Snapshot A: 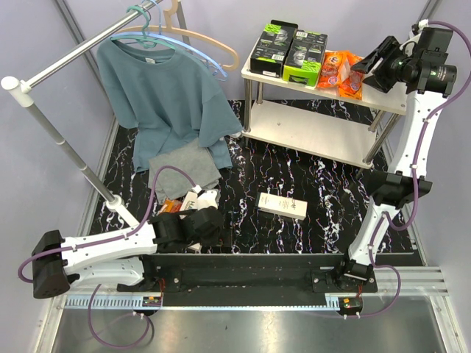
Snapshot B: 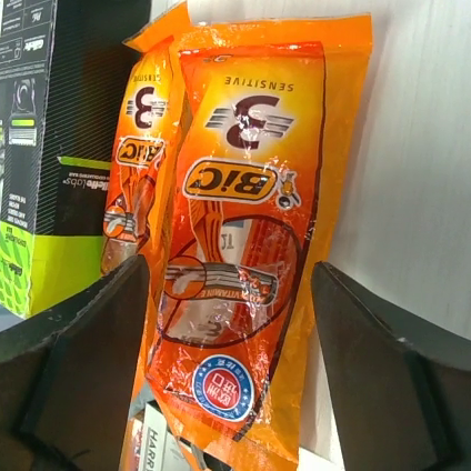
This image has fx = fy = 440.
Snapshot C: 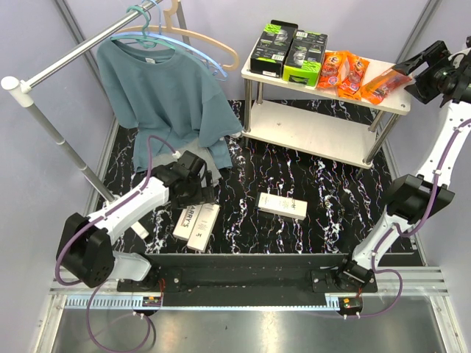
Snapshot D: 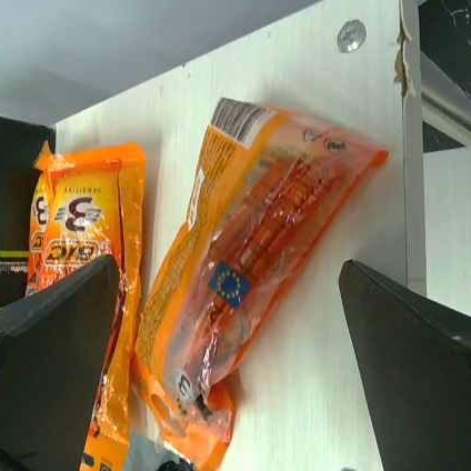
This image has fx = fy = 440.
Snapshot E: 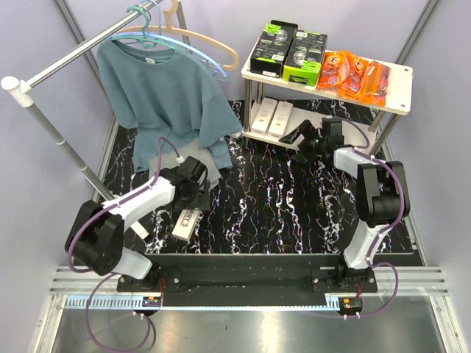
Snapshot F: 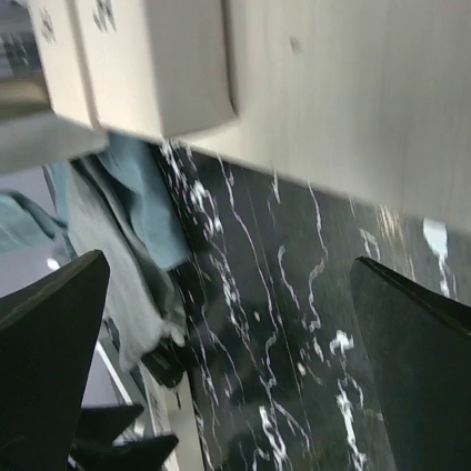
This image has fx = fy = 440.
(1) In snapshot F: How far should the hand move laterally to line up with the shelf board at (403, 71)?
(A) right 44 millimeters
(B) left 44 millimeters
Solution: A
